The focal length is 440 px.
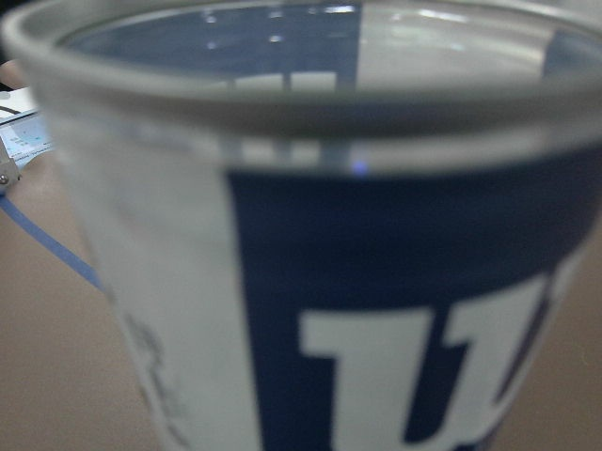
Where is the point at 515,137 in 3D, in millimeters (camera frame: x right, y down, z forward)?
(98, -41, 199)

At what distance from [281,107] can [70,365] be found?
21.5 cm

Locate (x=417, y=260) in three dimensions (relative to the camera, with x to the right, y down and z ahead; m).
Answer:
(0.040, 0.011, 0.149)

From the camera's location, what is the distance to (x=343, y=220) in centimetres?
13.8

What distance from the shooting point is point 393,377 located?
0.144m

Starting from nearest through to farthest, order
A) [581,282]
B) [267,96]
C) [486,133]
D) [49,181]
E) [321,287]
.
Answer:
1. [321,287]
2. [267,96]
3. [486,133]
4. [581,282]
5. [49,181]

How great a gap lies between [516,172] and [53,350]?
0.283 m

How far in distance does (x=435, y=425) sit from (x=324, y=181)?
0.095 metres

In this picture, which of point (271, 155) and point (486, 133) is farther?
point (486, 133)

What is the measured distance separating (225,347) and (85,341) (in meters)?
0.183

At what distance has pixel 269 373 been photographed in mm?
137

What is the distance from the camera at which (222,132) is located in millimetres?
156

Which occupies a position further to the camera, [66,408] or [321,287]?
[66,408]

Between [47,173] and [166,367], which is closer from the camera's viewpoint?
[166,367]

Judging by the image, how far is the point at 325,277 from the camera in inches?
5.33

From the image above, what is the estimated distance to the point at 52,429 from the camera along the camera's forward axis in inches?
9.15

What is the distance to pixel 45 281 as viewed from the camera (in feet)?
1.078

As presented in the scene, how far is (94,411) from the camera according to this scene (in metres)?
0.241

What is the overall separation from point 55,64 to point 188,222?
0.442 feet

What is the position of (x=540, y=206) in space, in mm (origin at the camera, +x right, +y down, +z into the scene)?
(105, -9, 192)

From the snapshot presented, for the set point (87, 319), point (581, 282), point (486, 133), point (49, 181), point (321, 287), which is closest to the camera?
point (321, 287)

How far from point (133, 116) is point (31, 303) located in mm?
209

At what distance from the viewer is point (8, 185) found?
0.441 meters
